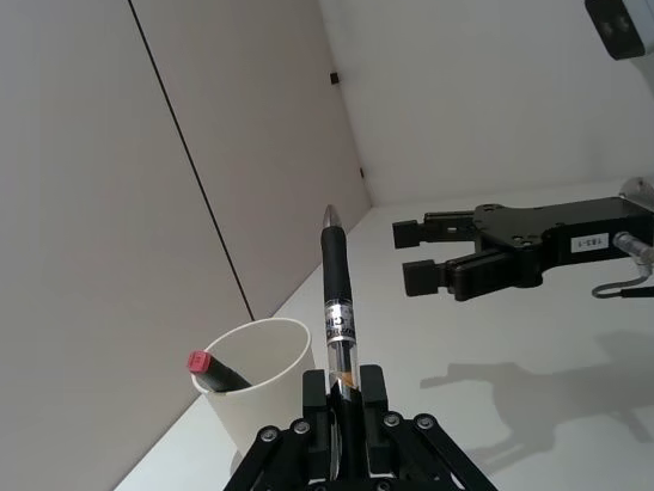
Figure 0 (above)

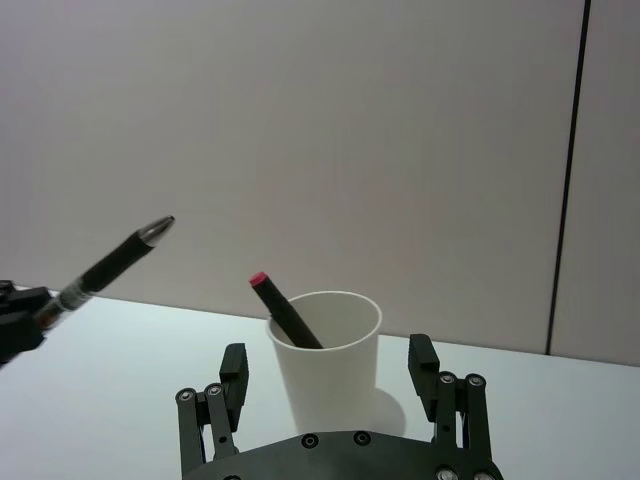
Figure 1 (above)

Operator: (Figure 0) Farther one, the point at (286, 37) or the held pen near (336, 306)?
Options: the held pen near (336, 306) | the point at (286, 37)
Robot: the point at (286, 37)
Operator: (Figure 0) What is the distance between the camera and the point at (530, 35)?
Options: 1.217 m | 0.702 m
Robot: 0.702 m
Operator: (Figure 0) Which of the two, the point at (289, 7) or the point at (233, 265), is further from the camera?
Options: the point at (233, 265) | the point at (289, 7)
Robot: the point at (289, 7)
